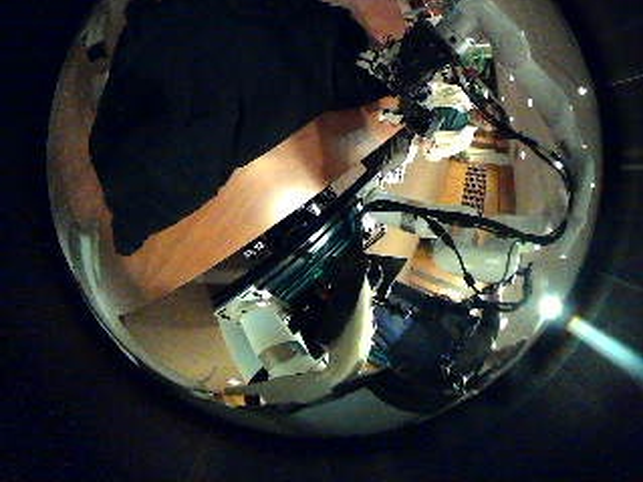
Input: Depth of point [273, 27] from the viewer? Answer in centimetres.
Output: Point [273, 27] sits about 4.9 centimetres away.
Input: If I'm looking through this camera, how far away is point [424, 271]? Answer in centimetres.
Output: Somewhere near 430.1 centimetres.
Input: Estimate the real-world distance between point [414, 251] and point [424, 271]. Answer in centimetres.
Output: Close to 79.4 centimetres.
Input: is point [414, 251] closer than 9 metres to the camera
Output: Yes.
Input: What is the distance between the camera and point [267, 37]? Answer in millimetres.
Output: That's 58 millimetres.
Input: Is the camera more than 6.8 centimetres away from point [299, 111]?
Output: Yes.
